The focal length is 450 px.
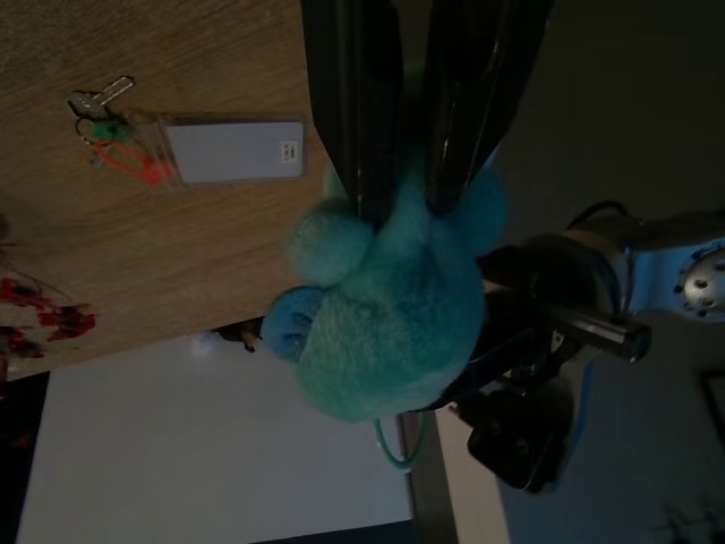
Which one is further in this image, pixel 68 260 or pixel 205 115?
pixel 68 260

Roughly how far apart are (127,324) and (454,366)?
0.537 meters

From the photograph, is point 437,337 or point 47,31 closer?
point 437,337

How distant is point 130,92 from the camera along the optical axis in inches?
10.34

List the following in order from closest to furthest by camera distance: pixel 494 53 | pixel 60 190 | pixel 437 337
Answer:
pixel 494 53 < pixel 437 337 < pixel 60 190

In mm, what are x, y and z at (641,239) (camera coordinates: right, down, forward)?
(149, -20, 234)

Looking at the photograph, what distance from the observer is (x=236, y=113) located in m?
0.289

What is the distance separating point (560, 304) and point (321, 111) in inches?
5.66

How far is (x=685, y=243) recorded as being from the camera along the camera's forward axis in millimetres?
229

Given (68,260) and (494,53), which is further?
(68,260)

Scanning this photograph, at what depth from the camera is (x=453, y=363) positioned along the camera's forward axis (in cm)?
9.7

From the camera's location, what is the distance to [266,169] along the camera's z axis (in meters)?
0.337

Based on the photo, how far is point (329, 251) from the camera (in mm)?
91

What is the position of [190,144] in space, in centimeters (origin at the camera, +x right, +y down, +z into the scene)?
(-11.6, -9.0, 30.3)

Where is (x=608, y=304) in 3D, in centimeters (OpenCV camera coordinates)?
(11.1, 1.2, 19.8)

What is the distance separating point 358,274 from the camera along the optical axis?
94mm

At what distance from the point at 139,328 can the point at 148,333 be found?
0.059 feet

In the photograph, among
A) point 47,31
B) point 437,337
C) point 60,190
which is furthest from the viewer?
point 60,190

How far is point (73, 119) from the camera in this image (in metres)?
0.274

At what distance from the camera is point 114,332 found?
55.5 centimetres

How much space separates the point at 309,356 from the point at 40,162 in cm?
29.8
